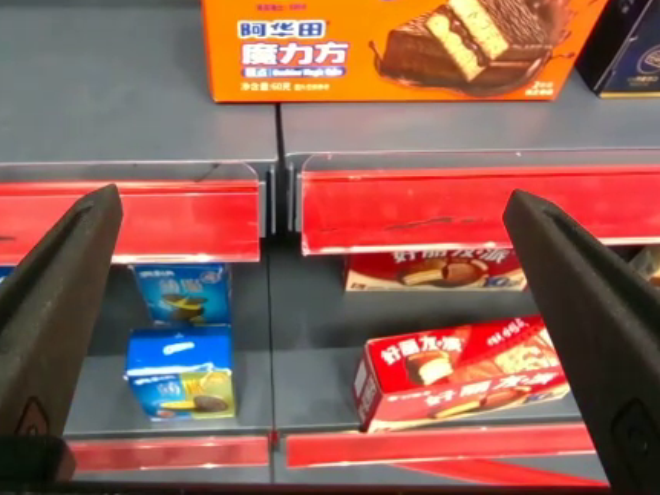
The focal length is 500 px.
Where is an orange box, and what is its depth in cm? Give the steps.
Position in the image: (346, 20)
Edges: (205, 22), (594, 22)
Apparent size = 594 - 205 = 389 px
Actual size ~ 17.3 cm
Distance = focal length * actual size / apparent size = 500 * 17.3 / 389 = 22.2 cm
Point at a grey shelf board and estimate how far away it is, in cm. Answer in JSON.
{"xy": [581, 121], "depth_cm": 24.8}
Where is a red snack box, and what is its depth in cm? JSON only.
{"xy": [438, 374], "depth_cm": 46.8}
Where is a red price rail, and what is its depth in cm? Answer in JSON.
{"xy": [653, 166], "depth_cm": 23.0}
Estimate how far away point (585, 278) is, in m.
0.092
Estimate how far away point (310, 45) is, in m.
0.228
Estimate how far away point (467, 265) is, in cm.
59.2
